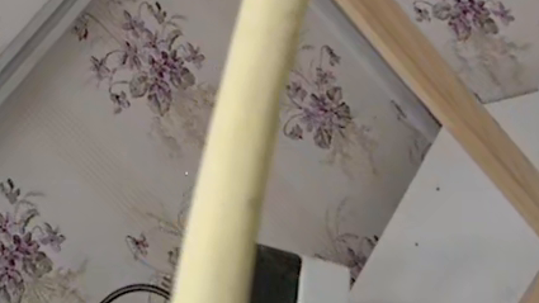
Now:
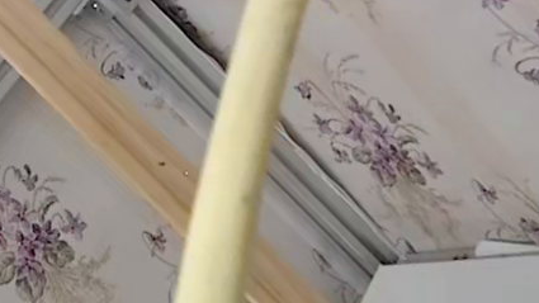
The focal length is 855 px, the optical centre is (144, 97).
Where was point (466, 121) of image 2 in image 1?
out of view
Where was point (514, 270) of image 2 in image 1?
out of view
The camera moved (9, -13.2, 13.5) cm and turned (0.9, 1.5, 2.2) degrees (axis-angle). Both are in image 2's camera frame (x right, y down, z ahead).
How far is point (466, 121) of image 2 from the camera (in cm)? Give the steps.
In image 1: out of view, so can't triangulate
Depth: about 66.8 cm
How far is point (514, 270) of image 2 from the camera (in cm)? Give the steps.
In image 1: out of view, so can't triangulate
Depth: about 66.6 cm
